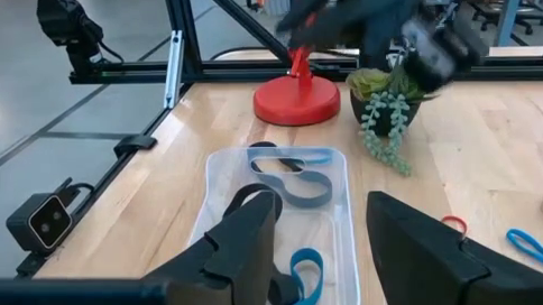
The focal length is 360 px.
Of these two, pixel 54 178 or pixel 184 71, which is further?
pixel 54 178

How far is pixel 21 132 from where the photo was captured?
2352mm

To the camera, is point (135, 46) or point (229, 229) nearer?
point (229, 229)

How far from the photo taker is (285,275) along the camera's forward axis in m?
0.319

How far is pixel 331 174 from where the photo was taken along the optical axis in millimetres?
453

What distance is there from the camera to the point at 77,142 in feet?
7.228

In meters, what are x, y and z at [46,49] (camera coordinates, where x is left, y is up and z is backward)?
(2.333, 1.067, -3.809)

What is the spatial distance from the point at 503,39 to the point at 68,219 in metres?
2.688

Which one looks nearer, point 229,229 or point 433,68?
point 229,229

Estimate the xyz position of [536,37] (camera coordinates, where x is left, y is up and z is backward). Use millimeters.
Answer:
(-2307, 1000, -3034)

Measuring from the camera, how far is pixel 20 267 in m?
0.372

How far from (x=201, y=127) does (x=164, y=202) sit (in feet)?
0.581

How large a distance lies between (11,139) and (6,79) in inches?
50.38

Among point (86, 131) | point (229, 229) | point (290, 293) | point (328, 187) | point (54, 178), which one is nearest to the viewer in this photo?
point (229, 229)

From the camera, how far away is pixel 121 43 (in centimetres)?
341.3

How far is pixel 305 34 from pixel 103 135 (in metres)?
2.284

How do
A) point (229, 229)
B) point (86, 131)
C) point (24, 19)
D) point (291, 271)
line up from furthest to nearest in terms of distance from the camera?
point (24, 19) > point (86, 131) > point (291, 271) > point (229, 229)

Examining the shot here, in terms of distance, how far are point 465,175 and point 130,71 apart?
0.671 meters

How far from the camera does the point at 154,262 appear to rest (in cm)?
36.7

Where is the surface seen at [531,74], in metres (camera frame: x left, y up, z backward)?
(-0.464, 0.139, -0.625)

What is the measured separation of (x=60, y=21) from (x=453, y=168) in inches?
29.21

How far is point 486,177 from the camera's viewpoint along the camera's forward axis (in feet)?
1.400

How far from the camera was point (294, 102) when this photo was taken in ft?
1.876
